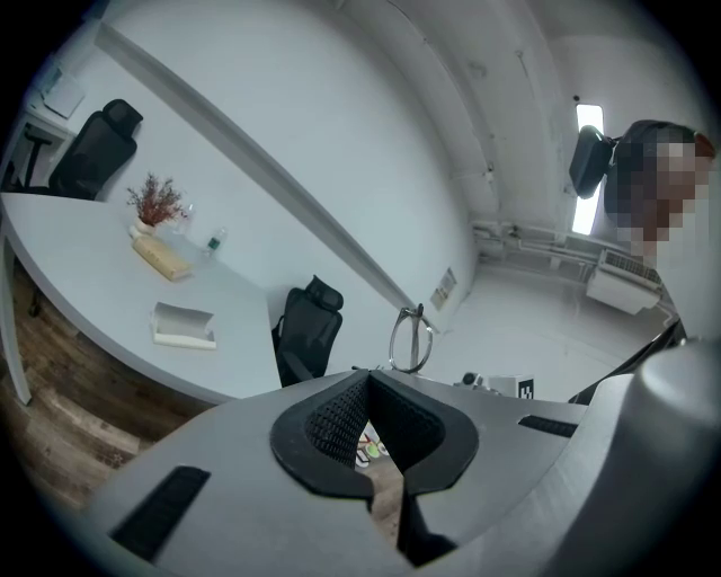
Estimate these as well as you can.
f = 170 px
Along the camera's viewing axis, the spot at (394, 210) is 1.4 metres out.
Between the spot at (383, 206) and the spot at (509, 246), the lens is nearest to the spot at (383, 206).
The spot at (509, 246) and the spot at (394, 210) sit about 2.1 metres from each other.
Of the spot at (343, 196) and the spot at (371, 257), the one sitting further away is the spot at (371, 257).
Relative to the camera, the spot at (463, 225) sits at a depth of 2.1 metres.
